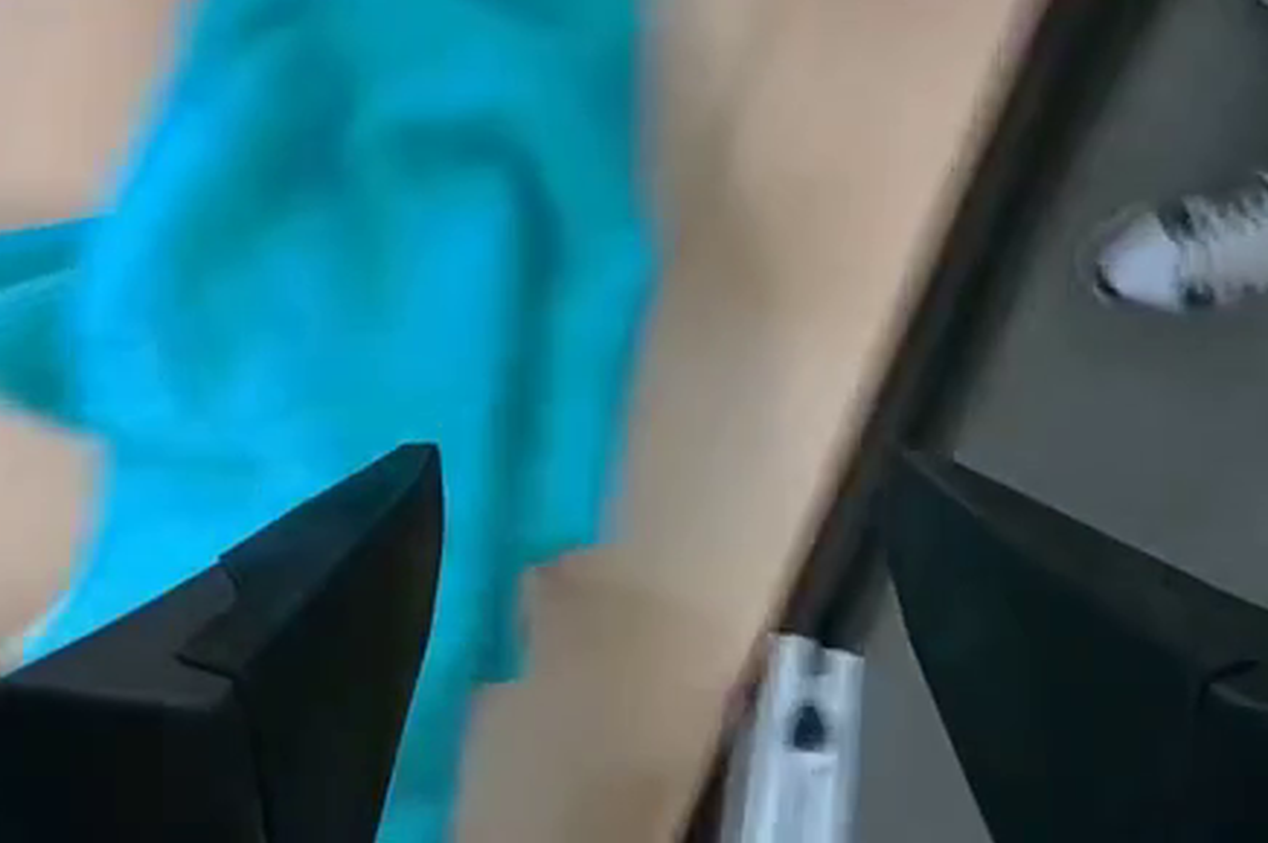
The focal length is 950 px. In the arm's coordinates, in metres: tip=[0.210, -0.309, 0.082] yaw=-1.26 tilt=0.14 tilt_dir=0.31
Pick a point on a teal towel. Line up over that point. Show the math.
Teal towel: pixel (353, 283)
Going straight down, the gripper lands at: (638, 327)
Gap right in the picture ~ -0.061 m
Gap up in the picture ~ 0.010 m
Picture right, in the arm's axes = (cos(yaw), sin(yaw)) = (cos(-1.26), sin(-1.26)) = (0.306, -0.952)
Picture up, in the arm's axes = (-sin(yaw), cos(yaw)) = (0.952, 0.306)
Move = gap right * picture right + gap up * picture up = -0.061 * (0.306, -0.952) + 0.010 * (0.952, 0.306) = (-0.009, 0.061) m
New position = tip + move = (0.210, -0.309) + (-0.009, 0.061) = (0.201, -0.248) m
Length of the move = sqrt((-0.009)**2 + 0.061**2) = 0.062 m
Lined up already (within 0.02 m)? 0.062 >= 0.02, so no
